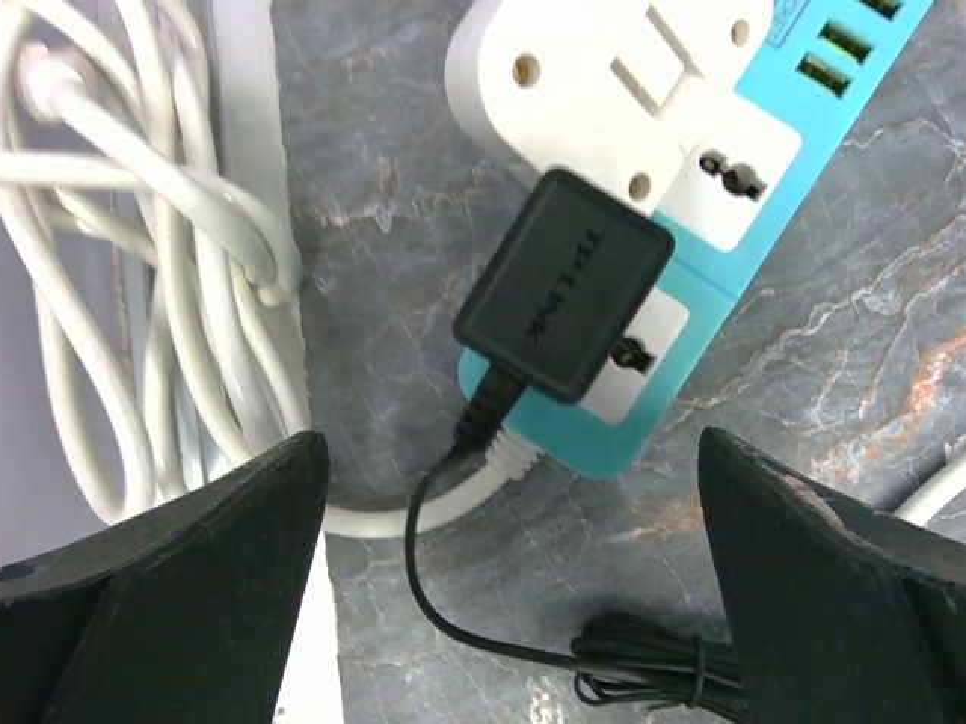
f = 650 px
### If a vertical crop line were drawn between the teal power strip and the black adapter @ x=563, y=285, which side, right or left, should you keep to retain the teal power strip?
right

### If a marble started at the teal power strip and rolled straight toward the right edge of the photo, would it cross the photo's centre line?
no

